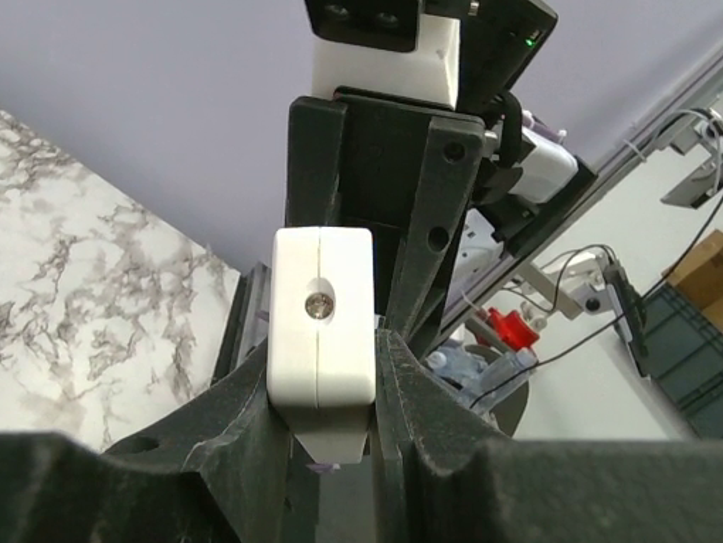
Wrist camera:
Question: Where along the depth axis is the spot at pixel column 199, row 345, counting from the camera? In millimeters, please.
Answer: 646 mm

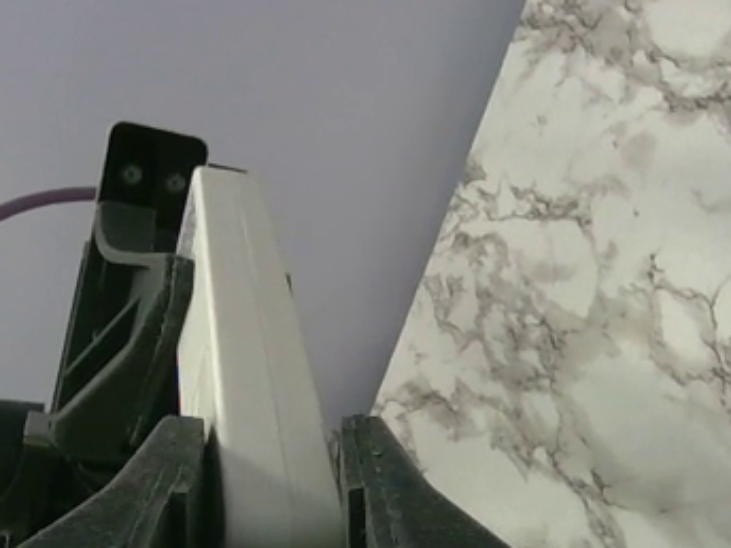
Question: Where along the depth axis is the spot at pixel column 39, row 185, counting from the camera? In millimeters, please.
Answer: 625 mm

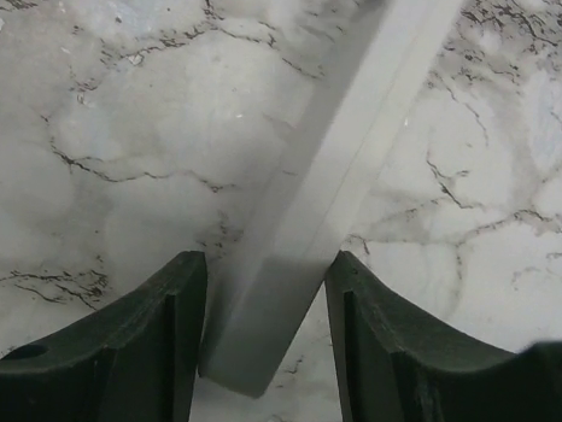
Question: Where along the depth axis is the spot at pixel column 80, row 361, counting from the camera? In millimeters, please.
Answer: 66 mm

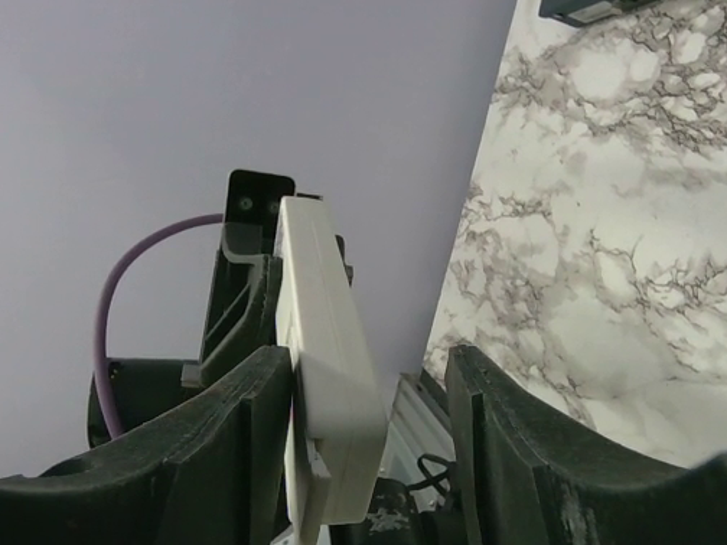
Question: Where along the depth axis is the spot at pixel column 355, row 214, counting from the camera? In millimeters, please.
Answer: 702 mm

